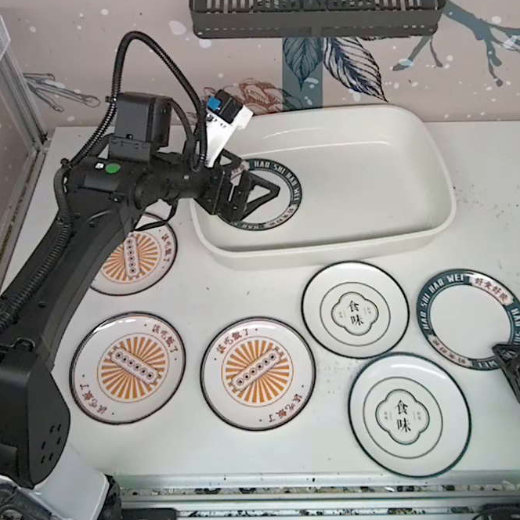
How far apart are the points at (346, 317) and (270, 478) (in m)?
0.269
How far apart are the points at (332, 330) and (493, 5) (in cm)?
66.0
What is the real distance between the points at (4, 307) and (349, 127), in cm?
83.2
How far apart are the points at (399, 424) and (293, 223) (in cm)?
38.6
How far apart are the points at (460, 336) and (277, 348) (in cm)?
30.0
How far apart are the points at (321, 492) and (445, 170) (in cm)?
57.5
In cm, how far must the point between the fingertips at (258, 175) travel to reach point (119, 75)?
24.7
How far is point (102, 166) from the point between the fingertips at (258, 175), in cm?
25.7
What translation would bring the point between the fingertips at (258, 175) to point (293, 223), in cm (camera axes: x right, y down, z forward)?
5.5, 8.8, 25.7
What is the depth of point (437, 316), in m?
0.948
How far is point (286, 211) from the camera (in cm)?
108.0
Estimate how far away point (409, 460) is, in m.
0.810
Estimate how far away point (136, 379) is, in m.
0.886
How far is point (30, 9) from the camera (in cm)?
105.3
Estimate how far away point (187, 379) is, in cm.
88.7
